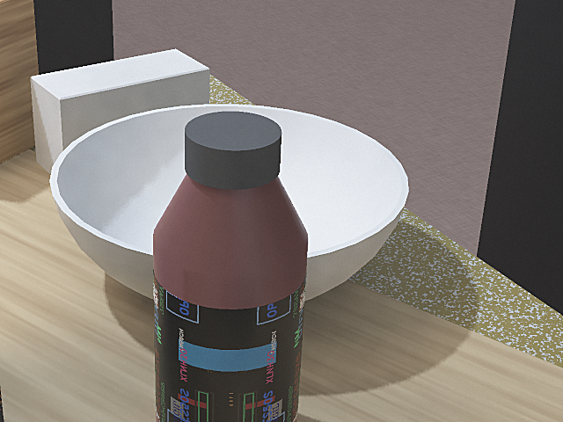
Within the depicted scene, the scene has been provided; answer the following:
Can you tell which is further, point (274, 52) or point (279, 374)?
point (274, 52)

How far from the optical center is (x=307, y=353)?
42.9cm

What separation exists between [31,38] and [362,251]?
24.7 cm

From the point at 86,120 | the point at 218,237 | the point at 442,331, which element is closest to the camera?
the point at 218,237

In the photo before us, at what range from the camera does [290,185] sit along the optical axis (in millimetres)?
523

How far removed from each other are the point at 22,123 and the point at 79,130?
0.055 metres

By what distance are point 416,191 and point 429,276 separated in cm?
150.5

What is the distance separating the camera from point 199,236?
12.64 inches

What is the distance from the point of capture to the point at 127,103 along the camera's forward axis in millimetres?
549

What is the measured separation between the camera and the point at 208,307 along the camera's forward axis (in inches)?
12.82

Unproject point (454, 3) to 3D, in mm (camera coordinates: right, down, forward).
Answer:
(504, -606, 3060)

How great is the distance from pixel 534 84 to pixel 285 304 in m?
0.568

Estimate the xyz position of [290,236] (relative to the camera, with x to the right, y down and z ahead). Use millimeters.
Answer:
(3, 8, 330)

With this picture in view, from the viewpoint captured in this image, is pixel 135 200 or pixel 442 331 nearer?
pixel 442 331

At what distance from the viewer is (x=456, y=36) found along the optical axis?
2.793 metres

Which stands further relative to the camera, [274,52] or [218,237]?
[274,52]

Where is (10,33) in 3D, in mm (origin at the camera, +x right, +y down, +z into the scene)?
(-142, -93, 550)

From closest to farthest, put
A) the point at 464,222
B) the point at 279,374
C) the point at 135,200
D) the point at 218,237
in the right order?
the point at 218,237
the point at 279,374
the point at 135,200
the point at 464,222

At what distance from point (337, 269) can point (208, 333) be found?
98mm

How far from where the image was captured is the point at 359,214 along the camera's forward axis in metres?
0.492

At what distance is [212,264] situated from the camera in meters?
0.320

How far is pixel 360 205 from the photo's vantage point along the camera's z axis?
0.495m

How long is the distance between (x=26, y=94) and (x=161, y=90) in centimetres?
7.7
